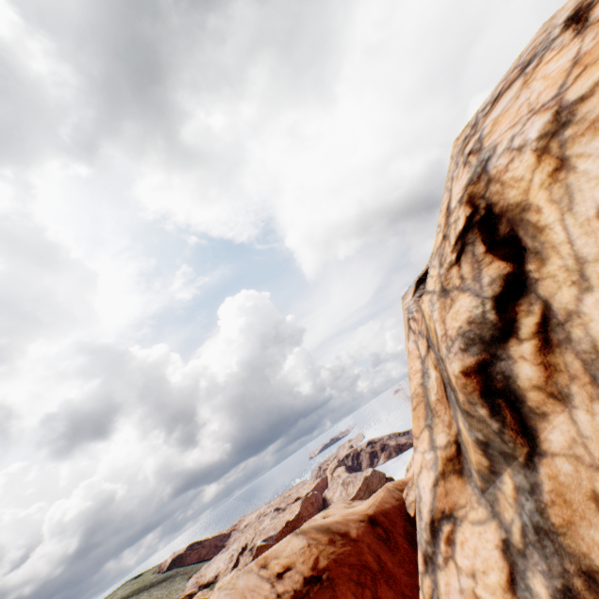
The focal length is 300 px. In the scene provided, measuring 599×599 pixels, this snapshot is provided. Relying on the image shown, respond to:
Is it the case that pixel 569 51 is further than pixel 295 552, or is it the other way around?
pixel 295 552

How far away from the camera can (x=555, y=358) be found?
367 cm

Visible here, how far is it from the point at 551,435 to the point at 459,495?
6.38ft

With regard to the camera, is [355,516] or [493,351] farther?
[355,516]

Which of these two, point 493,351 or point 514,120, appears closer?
point 493,351

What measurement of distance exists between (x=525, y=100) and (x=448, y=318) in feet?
11.3

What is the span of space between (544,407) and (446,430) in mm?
2085

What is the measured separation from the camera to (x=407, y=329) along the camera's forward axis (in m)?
8.28

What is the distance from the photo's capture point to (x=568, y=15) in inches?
172

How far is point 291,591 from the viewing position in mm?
8952

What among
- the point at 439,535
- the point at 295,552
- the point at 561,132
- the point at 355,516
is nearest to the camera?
the point at 561,132

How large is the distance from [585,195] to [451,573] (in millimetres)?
5471

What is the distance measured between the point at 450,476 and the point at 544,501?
5.56 ft

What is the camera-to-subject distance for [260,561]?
33.6 feet

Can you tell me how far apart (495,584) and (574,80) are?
21.1 ft

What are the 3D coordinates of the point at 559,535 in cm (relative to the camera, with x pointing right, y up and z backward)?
(285, -257, -329)

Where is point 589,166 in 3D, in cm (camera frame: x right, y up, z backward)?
(326, 149, -338)

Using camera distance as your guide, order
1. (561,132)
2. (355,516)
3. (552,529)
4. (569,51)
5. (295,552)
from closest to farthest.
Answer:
(552,529), (561,132), (569,51), (295,552), (355,516)

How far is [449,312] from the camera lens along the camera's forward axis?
5.13 m

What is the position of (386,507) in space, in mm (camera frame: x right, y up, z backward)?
(3561, -8482, -12280)

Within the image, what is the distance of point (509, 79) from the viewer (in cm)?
528

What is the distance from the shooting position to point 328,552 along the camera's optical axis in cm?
981

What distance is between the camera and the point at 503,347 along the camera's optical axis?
4.18 m
